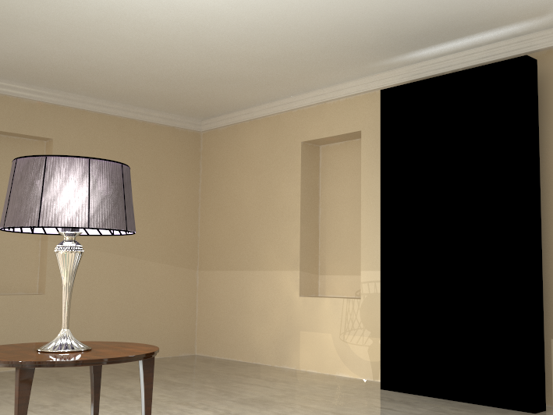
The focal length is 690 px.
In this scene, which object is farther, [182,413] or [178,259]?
[178,259]

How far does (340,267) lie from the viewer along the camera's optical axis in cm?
585

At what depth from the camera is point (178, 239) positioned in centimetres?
688

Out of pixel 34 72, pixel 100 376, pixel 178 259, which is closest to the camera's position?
pixel 100 376

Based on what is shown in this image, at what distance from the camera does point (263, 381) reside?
5155mm

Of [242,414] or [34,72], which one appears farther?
[34,72]

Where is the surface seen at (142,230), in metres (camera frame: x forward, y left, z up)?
(6.63, 1.26, -0.22)

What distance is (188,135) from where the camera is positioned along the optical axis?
23.1 feet

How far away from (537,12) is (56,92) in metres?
4.04

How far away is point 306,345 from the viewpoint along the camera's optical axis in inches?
227

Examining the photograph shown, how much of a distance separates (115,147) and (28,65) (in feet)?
4.19

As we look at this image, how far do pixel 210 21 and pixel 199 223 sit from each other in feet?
9.94

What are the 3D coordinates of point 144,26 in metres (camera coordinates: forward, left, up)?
(4.50, 0.84, 1.16)

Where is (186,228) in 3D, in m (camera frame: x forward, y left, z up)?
(6.96, 0.89, -0.21)

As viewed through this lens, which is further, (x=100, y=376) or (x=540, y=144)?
(x=540, y=144)

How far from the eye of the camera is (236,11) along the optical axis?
164 inches

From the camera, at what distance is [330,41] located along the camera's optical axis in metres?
4.66

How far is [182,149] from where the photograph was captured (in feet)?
22.9

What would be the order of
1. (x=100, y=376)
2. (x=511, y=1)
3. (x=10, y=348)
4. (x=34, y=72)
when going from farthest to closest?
(x=34, y=72) → (x=511, y=1) → (x=100, y=376) → (x=10, y=348)

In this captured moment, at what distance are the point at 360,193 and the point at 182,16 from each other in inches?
86.7

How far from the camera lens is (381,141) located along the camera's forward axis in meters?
4.96

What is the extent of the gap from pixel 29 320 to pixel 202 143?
7.84ft

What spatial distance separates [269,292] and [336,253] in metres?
0.73
